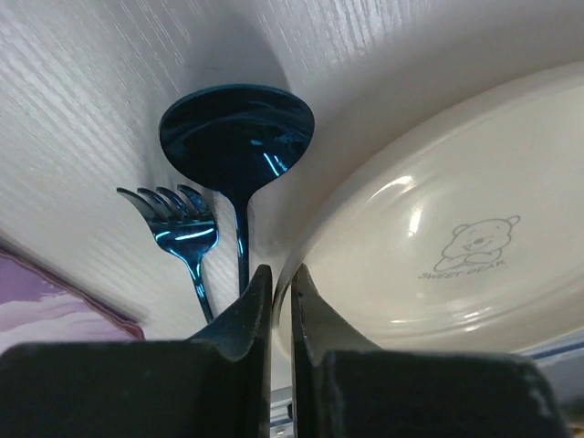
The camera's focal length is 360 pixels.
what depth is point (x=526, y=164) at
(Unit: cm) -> 13.0
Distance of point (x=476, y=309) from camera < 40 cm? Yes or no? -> yes
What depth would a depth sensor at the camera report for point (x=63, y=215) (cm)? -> 11.9
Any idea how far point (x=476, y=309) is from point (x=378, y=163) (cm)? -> 14.7
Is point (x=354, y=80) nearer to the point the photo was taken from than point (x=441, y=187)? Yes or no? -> yes
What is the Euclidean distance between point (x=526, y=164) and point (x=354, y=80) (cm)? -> 7.9
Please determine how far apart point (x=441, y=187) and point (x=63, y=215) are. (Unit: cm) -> 13.4
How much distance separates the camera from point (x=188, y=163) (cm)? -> 10.4
